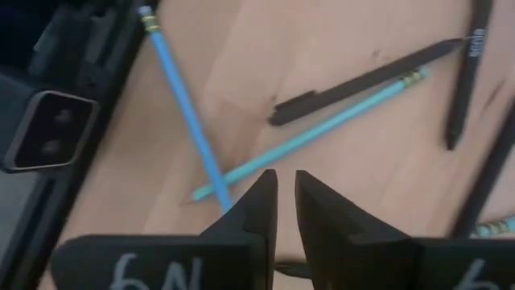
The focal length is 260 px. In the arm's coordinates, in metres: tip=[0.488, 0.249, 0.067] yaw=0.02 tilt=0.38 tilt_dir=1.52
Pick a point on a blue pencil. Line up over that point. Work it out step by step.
Blue pencil: pixel (276, 153)
Spot straight below the gripper: (270, 172)
Gap right in the image ≈ 0.003 m
Gap up in the image ≈ 0.014 m
Image right, in the arm's axes = (cos(yaw), sin(yaw)) = (cos(0.02), sin(0.02)) = (1.000, 0.020)
Image up, in the arm's axes = (-sin(yaw), cos(yaw)) = (-0.020, 1.000)
Move = gap right * image right + gap up * image up = 0.003 * (1.000, 0.020) + 0.014 * (-0.020, 1.000) = (0.003, 0.014) m
New position = tip + move = (0.488, 0.249) + (0.003, 0.014) = (0.491, 0.263) m
Distance to move = sqrt(0.003^2 + 0.014^2) = 0.014 m
Already lined up (within 0.02 m)? 0.014 < 0.02, so yes
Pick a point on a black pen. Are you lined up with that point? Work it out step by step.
Black pen: pixel (472, 52)
Spot straight below the gripper: (270, 172)
Gap right in the image ≈ 0.135 m
Gap up in the image ≈ 0.081 m
Image right, in the arm's axes = (cos(yaw), sin(yaw)) = (cos(0.02), sin(0.02)) = (1.000, 0.020)
Image up, in the arm's axes = (-sin(yaw), cos(yaw)) = (-0.020, 1.000)
Move = gap right * image right + gap up * image up = 0.135 * (1.000, 0.020) + 0.081 * (-0.020, 1.000) = (0.133, 0.084) m
New position = tip + move = (0.488, 0.249) + (0.133, 0.084) = (0.621, 0.333) m
Distance to move = sqrt(0.133^2 + 0.084^2) = 0.157 m
Lined up (within 0.02 m)? 0.157 >= 0.02, so no
